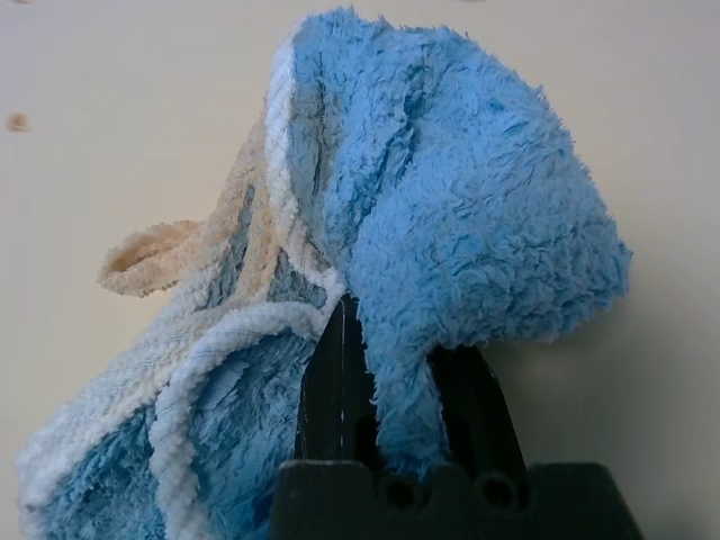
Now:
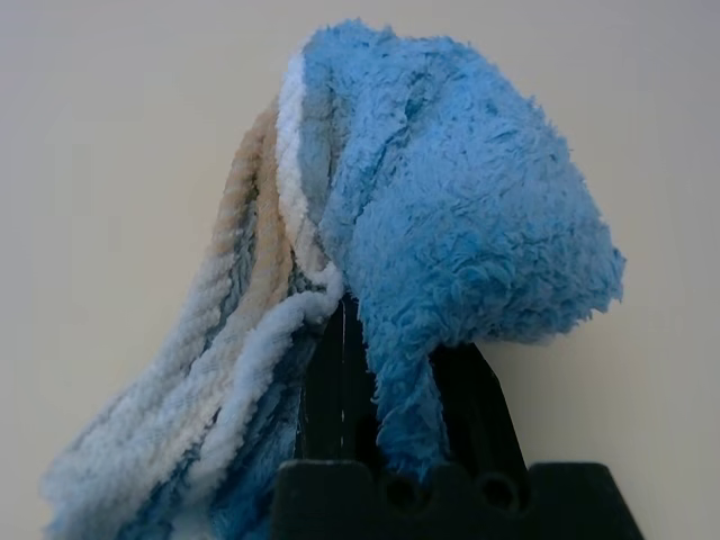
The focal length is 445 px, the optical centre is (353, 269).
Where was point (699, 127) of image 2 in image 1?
out of view
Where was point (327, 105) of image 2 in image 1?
moved
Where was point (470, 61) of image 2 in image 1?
moved
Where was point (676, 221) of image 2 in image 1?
out of view
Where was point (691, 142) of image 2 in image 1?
out of view
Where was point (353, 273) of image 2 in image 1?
moved
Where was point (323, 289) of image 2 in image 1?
moved
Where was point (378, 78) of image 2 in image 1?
moved
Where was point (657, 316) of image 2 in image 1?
out of view
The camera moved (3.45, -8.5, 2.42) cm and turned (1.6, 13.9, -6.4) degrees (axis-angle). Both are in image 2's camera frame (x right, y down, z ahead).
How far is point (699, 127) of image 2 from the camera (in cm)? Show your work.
In image 1: out of view, so can't triangulate
Depth ≈ 16.3 cm
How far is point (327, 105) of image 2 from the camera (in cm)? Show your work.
In image 1: it moved, so can't triangulate
Depth ≈ 10.3 cm
